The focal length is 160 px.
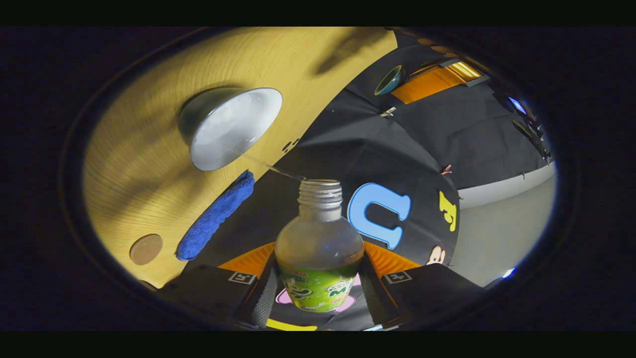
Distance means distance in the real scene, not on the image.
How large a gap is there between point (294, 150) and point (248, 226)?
1.245 ft

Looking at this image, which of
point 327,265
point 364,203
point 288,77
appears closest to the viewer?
point 327,265

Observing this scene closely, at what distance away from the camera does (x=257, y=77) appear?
0.410 feet

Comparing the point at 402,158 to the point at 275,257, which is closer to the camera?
the point at 275,257

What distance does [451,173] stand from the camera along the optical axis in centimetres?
57.7

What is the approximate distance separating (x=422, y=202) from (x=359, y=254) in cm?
65.6

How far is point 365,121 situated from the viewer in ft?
1.961

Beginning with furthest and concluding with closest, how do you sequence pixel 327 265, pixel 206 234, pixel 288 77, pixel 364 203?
1. pixel 364 203
2. pixel 206 234
3. pixel 288 77
4. pixel 327 265

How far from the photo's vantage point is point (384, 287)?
0.198 ft

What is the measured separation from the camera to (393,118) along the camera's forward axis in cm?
58.0

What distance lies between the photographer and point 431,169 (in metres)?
0.584

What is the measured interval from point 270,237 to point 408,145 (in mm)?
675

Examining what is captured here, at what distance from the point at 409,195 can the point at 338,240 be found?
24.87 inches

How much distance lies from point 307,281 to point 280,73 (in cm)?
25.1

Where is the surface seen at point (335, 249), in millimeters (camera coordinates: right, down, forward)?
(10, 46, 88)

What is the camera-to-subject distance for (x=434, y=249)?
0.598 meters

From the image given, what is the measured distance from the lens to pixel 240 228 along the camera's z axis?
46.3 centimetres

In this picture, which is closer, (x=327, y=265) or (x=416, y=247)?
(x=327, y=265)

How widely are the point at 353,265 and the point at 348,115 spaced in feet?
2.147

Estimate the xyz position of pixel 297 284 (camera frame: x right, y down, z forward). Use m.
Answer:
(-0.016, 0.082, 0.090)

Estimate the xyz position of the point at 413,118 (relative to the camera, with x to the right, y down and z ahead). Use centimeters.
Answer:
(42.7, -33.2, 56.4)

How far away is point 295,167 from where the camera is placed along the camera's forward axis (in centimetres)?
62.6
